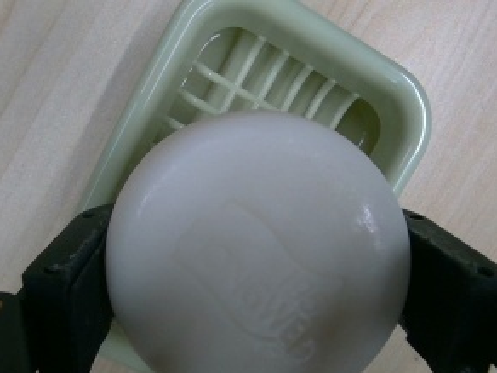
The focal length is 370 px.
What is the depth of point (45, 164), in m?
0.138
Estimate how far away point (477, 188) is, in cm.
14.8
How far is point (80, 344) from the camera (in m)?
0.070
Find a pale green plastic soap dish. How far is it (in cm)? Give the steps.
Location: (399, 111)
Opposite edges: (129, 104), (423, 91)
Size in the image = sqrt((423 - 129)^2 + (104 - 91)^2) = 294 px
Physical size: about 8.7 cm
Distance = focal length * physical size / size in the image = 370 * 8.7 / 294 = 10.9 cm
